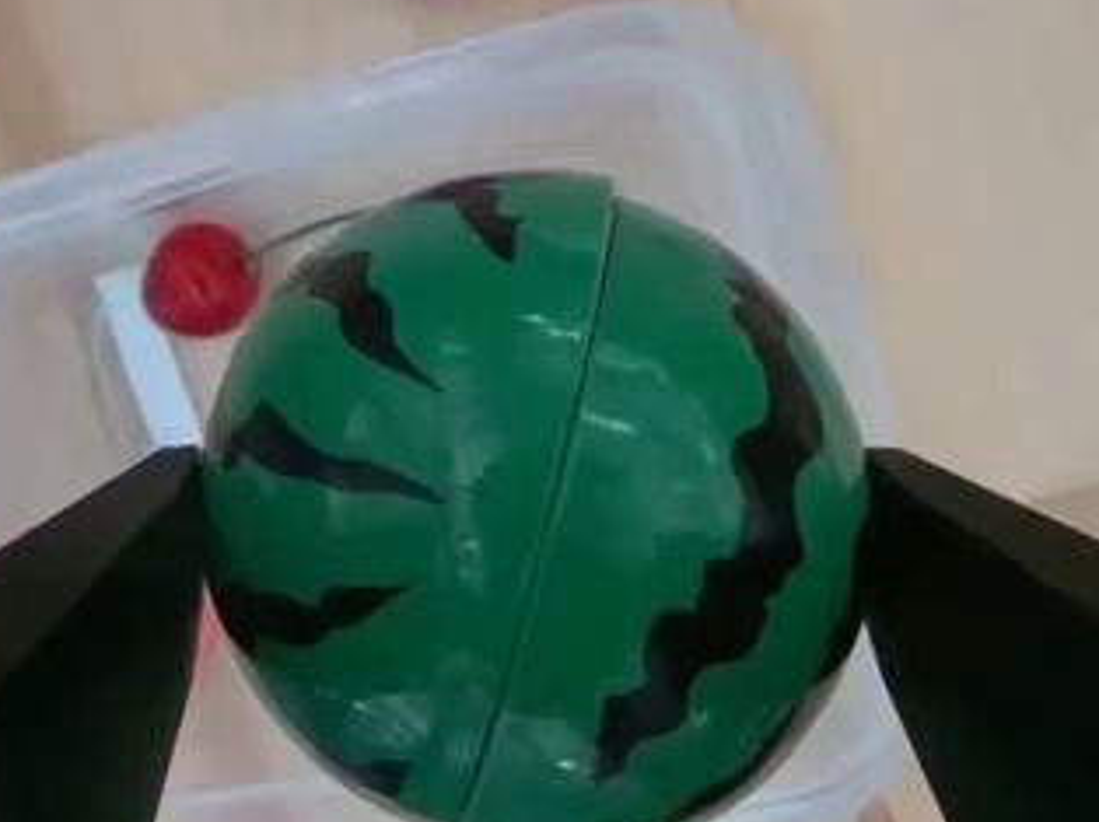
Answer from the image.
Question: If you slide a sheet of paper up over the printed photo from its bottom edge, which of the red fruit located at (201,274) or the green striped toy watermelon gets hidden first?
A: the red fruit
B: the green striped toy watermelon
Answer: B: the green striped toy watermelon

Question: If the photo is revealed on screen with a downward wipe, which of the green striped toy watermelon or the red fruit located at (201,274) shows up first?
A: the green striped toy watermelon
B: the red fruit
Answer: B: the red fruit

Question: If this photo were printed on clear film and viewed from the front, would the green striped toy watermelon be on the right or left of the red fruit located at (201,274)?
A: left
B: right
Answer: B: right

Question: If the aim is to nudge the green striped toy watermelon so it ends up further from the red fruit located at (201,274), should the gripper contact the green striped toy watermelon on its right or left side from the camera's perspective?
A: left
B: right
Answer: A: left

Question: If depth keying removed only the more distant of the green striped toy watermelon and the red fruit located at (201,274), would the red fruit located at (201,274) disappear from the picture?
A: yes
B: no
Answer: A: yes

